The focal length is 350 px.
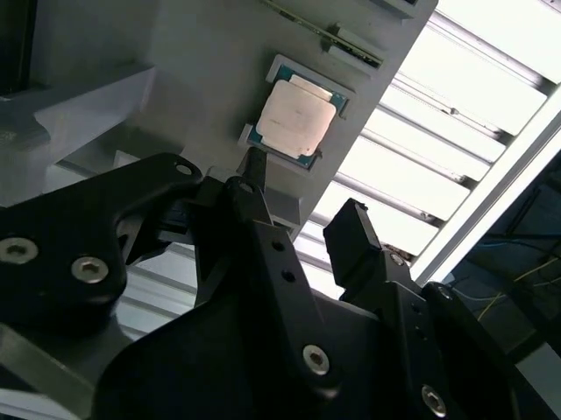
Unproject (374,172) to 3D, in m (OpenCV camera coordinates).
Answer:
(0.073, -0.027, 0.264)

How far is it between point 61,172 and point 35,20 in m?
0.106

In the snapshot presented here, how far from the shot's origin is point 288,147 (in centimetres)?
23.4

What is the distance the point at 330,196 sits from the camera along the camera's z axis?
0.273 meters

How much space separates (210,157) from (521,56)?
0.219m

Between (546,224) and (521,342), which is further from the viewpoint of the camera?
(521,342)

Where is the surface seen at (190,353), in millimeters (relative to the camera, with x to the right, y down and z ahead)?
(-16, 26, 62)

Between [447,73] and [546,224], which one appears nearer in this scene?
[447,73]

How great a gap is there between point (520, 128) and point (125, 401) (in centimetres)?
29.0

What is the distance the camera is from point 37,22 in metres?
0.211

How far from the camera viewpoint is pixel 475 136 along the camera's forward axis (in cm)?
25.0

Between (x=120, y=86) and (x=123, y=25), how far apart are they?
5.7 centimetres

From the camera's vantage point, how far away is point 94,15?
0.209 meters

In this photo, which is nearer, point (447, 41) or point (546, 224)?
point (447, 41)

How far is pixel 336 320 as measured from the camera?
0.082m

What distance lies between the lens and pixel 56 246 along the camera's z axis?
0.065m

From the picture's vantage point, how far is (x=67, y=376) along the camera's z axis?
2.14 inches

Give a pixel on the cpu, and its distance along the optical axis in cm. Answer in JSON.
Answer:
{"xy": [296, 122], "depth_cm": 22.4}
